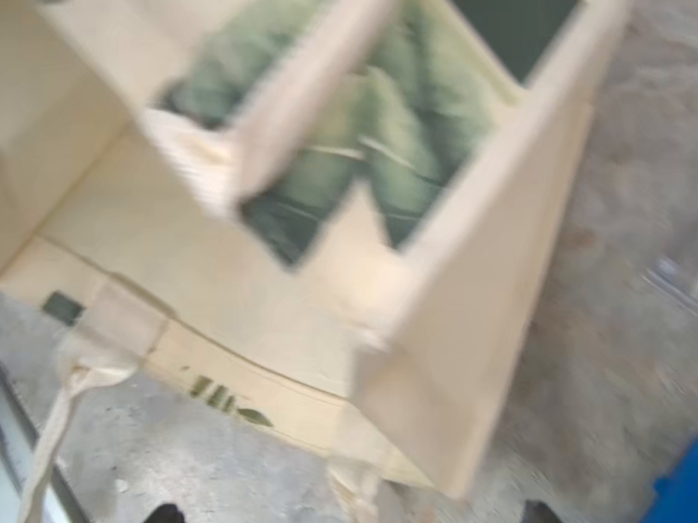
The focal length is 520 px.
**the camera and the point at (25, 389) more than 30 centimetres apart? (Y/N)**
Y

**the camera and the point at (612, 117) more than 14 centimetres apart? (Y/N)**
Y

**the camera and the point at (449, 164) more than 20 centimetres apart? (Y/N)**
N

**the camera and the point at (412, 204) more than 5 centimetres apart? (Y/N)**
Y

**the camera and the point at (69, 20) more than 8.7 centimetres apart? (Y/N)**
Y

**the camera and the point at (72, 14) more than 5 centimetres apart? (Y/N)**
Y

